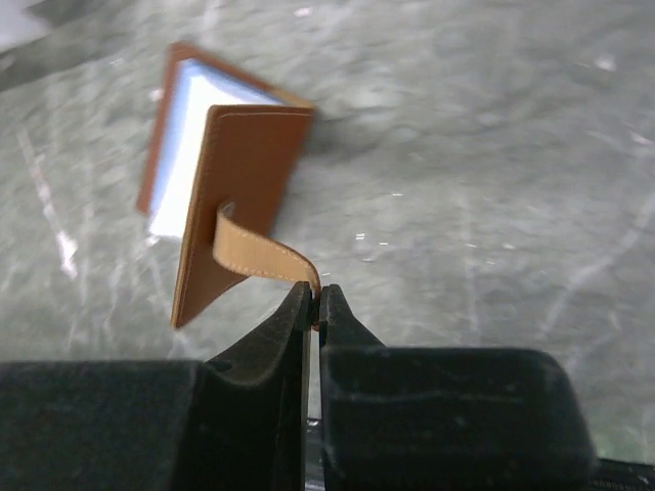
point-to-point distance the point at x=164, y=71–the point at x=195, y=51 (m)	0.024
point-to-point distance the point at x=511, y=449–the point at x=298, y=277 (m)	0.124
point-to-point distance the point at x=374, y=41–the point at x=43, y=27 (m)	0.173
